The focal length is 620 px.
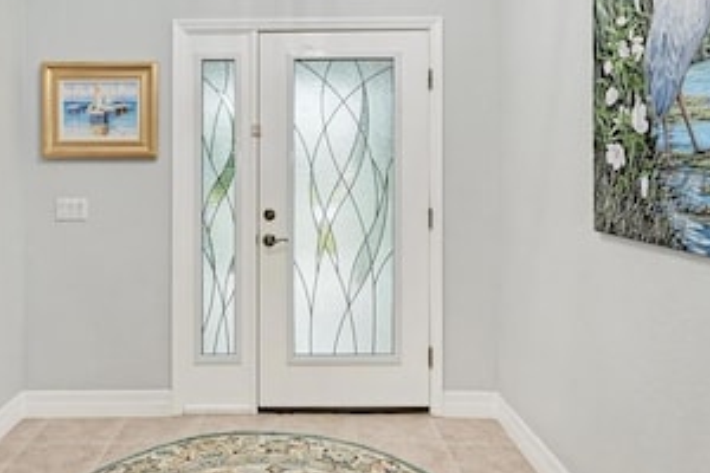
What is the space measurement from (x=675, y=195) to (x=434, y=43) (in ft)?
5.57

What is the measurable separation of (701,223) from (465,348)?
1827mm

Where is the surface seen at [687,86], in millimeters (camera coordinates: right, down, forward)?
(848, -400, 1672)

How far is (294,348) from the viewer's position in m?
3.33

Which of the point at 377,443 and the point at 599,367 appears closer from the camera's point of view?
the point at 599,367

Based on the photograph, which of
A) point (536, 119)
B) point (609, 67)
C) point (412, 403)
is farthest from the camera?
point (412, 403)

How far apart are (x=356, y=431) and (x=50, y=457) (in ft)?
4.61

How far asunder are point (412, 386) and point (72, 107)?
2.27m

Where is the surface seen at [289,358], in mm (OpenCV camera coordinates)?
(-357, 610, 3317)

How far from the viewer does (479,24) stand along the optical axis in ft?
10.4

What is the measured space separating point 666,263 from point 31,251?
2832mm

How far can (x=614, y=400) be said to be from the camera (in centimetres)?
223

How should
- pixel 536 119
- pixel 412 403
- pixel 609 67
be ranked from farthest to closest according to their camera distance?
pixel 412 403 → pixel 536 119 → pixel 609 67

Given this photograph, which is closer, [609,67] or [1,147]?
[609,67]

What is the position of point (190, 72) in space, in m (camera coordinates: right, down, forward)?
(-0.86, -0.86, 3.09)

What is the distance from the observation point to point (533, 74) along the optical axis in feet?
9.10

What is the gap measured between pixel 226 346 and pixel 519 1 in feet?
7.37

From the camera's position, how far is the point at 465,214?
3292mm

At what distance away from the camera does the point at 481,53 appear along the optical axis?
3.18 metres

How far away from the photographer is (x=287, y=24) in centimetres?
308

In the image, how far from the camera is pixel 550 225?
2.69 m

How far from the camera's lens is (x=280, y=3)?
121 inches
